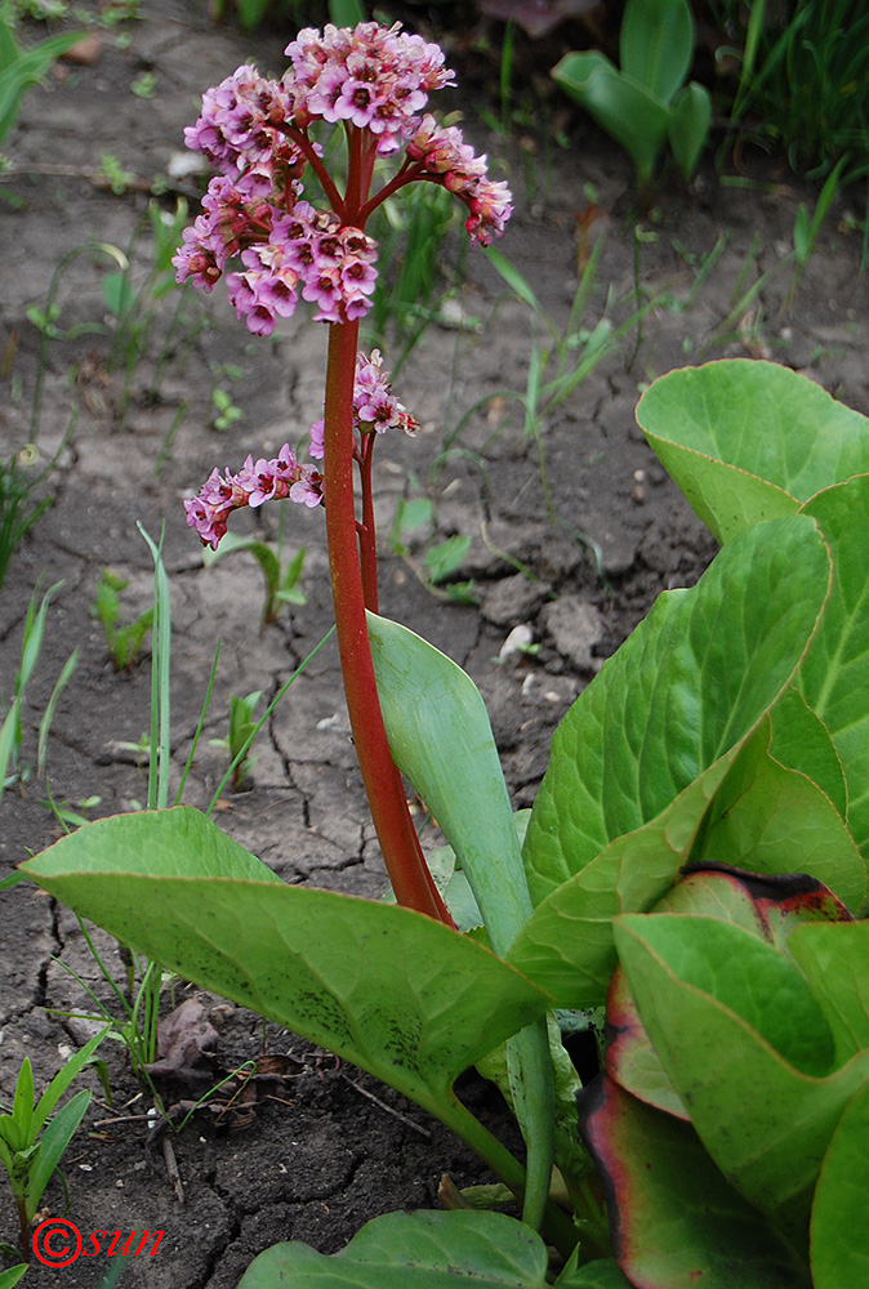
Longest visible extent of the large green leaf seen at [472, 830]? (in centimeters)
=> I make the large green leaf seen at [472, 830] about 20.3 centimeters.
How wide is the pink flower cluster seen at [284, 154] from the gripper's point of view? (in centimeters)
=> roughly 9.9 centimeters
